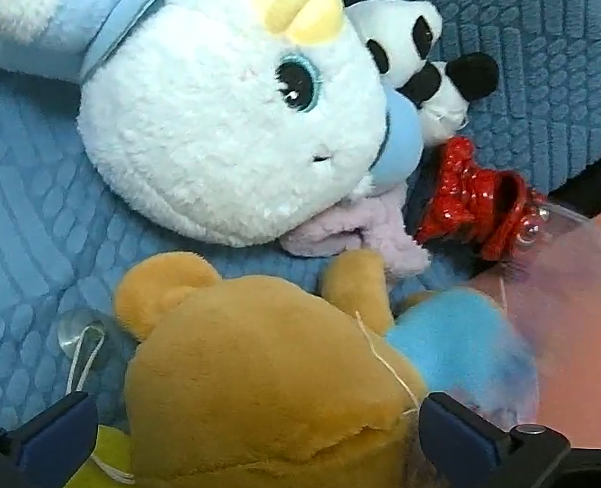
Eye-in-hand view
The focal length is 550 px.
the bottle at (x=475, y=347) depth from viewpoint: No bottle in view
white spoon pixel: No white spoon in this image
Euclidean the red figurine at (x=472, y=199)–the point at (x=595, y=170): 9.9 cm
